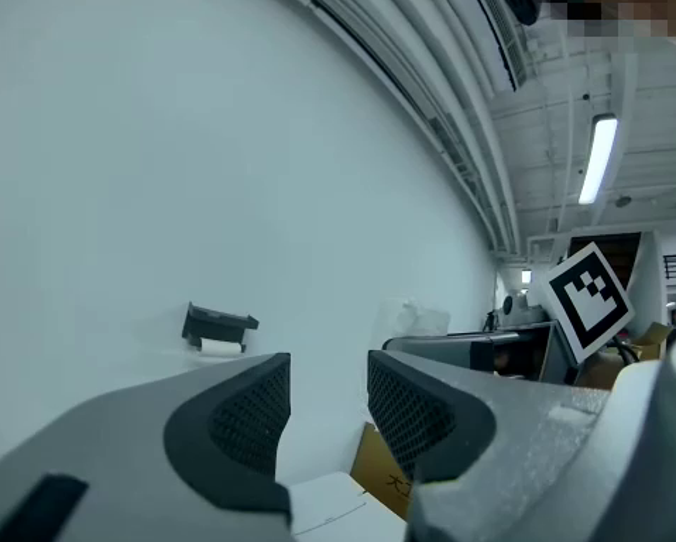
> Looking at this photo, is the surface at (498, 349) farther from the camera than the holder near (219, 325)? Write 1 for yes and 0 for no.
0
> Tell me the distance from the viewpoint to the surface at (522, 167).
The distance from the camera to the surface at (522, 167) is 70.2 inches.
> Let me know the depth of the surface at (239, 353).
The distance from the camera to the surface at (239, 353) is 20.5 inches.
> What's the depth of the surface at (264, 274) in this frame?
The camera is separated from the surface at (264, 274) by 26.3 inches.
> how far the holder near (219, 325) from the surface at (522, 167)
The estimated distance from the surface at (522, 167) to the holder near (219, 325) is 118.6 inches.
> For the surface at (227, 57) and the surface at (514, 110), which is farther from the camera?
Of the surface at (227, 57) and the surface at (514, 110), the one sitting further away is the surface at (514, 110).
